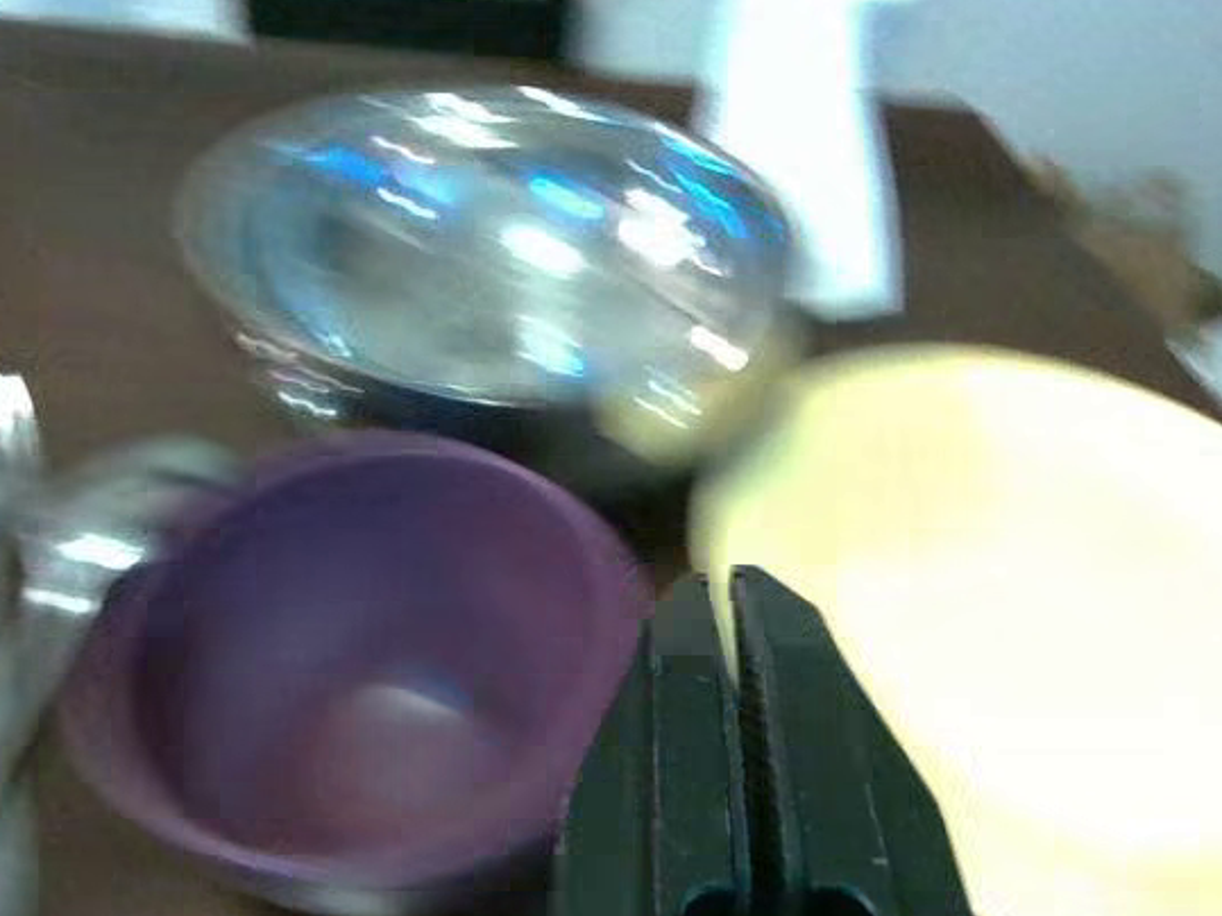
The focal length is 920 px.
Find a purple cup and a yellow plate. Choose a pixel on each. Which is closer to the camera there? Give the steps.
Purple cup: pixel (350, 690), depth ≈ 20.9 cm
Yellow plate: pixel (1044, 645), depth ≈ 25.5 cm
Depths: 20.9 < 25.5
Closer to the camera: purple cup
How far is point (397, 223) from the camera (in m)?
0.294
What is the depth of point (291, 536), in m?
0.190
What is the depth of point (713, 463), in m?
0.281
